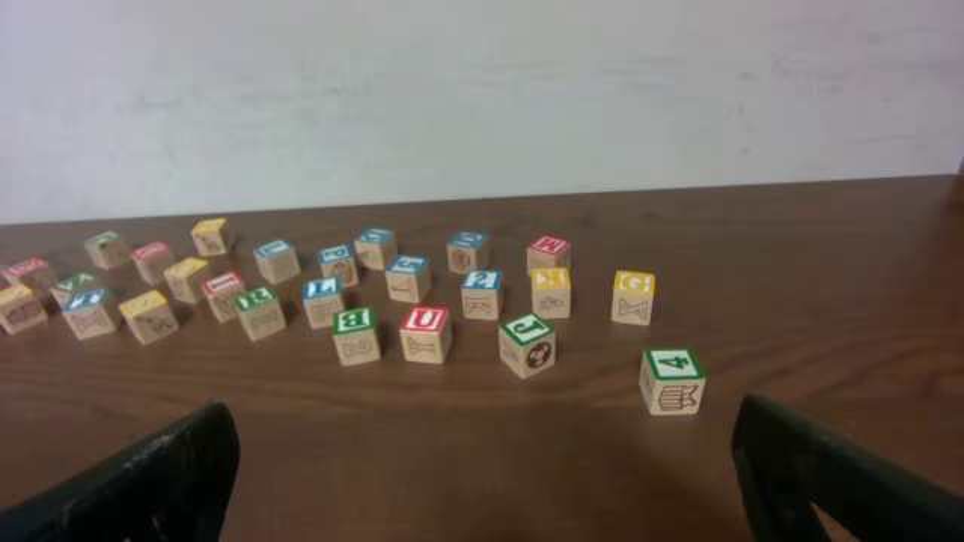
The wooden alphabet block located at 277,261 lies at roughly 47 cm from the camera.
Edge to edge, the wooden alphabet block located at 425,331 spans 4 cm.
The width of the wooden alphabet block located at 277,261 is 4 cm.
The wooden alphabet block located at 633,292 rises 3 cm from the table.
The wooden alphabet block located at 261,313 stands 3 cm high.
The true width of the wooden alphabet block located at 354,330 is 3 cm.
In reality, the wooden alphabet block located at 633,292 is 3 cm wide.
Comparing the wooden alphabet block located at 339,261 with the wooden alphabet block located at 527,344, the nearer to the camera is the wooden alphabet block located at 527,344.
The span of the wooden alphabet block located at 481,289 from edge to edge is 3 cm.
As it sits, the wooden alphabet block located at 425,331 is 3 cm tall.
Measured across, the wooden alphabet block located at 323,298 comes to 3 cm.
